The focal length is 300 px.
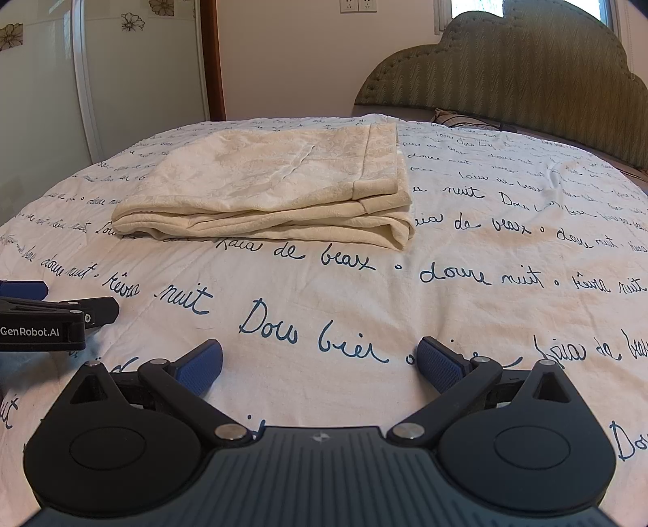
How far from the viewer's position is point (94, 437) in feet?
0.144

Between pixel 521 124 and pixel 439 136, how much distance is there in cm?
103.3

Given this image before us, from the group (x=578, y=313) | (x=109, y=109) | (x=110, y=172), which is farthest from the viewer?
(x=109, y=109)

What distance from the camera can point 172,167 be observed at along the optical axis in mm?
282

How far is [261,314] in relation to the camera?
0.159 metres

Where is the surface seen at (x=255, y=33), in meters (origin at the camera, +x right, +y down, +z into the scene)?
(-0.338, -1.221, 1.163)

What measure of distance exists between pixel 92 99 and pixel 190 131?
531mm

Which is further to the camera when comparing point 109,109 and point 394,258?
point 109,109

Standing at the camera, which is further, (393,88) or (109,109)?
(393,88)

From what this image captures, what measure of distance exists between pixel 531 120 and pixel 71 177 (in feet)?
5.574

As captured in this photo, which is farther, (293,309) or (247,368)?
(293,309)

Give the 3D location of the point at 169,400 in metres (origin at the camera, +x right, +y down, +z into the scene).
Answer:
(-0.039, 0.032, 0.065)

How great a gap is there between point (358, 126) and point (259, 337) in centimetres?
28.3

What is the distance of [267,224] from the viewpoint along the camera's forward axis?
0.707 ft

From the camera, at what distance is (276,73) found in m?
1.288

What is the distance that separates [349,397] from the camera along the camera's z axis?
11.9 centimetres

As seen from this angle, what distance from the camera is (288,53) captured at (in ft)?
3.964

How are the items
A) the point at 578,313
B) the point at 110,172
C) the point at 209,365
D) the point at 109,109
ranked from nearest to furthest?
the point at 209,365
the point at 578,313
the point at 110,172
the point at 109,109

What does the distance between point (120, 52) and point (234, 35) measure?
683 millimetres

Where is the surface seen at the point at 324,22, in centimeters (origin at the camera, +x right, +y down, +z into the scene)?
(1.2, -119.1, 107.6)

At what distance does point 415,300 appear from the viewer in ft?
0.532

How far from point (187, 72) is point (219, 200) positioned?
4.766 ft

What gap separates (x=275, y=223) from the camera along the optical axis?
0.709 ft
